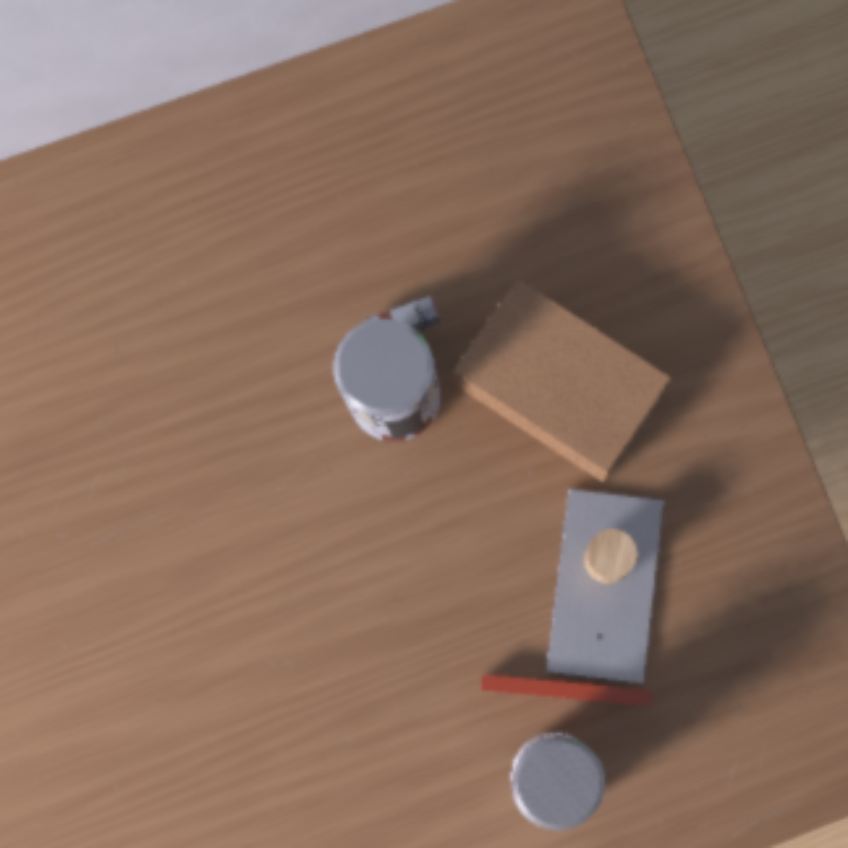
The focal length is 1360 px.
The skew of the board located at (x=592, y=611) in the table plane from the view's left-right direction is 82 deg.
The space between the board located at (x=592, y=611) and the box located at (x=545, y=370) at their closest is 1 cm.
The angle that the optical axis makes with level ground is 78 deg.
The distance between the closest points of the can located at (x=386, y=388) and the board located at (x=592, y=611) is 12 cm.
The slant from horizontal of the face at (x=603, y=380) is 0 deg.
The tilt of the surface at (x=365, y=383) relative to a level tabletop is 0 deg.
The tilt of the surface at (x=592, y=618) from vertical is 89 deg.
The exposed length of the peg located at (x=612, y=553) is 4 cm.
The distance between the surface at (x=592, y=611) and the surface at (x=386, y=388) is 25 cm.
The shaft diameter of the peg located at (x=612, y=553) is 4 cm.
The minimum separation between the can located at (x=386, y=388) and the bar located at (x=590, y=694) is 20 cm.
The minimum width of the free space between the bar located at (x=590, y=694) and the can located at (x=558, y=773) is 3 cm.
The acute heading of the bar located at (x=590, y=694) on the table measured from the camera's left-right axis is 6 deg.
